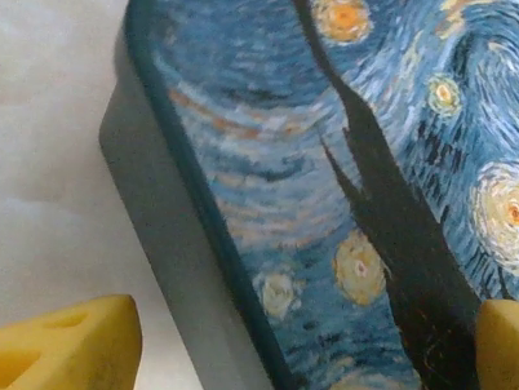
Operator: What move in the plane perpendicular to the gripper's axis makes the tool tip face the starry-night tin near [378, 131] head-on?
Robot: Right by 1.4 cm; up by 3.0 cm
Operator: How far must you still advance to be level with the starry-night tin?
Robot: 1.9 cm
